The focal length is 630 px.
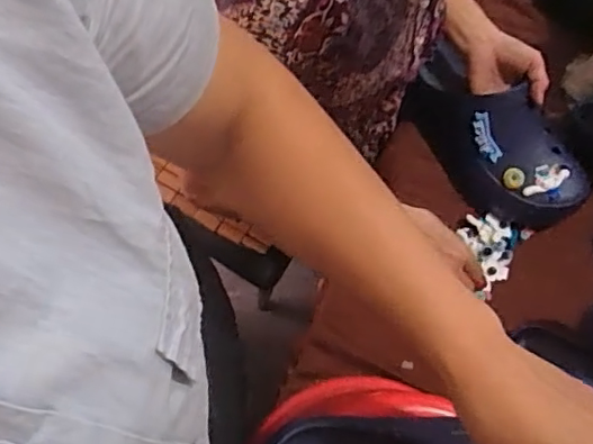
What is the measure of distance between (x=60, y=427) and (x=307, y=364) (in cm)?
59.6

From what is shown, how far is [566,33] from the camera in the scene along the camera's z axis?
3.088 ft

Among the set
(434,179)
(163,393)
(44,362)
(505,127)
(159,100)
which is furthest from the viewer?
(434,179)

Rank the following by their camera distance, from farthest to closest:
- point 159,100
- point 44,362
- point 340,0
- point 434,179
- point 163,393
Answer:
point 434,179
point 340,0
point 159,100
point 163,393
point 44,362

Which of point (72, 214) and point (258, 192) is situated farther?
point (258, 192)

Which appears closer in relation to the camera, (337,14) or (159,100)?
(159,100)

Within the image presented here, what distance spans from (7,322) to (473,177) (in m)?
0.724

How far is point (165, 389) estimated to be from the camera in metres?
0.247

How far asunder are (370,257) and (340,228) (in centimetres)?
2.4

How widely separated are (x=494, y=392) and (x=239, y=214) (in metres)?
0.180

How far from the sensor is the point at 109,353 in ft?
0.718

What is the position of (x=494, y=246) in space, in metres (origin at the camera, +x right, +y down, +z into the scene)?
(0.253, 0.032, 0.824)

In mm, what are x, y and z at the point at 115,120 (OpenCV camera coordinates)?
(-65, -36, 224)

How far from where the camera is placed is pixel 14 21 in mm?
182

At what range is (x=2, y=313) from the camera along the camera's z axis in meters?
0.186

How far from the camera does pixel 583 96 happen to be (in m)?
0.892

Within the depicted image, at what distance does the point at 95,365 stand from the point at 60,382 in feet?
0.045

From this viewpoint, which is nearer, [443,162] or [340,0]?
[340,0]

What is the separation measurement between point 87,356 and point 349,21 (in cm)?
41.0

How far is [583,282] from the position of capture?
877 mm

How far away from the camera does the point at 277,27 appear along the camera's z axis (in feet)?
1.625

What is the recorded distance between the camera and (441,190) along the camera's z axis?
2.843ft

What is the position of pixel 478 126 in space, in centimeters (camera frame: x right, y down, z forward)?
(22.7, -11.9, 80.2)
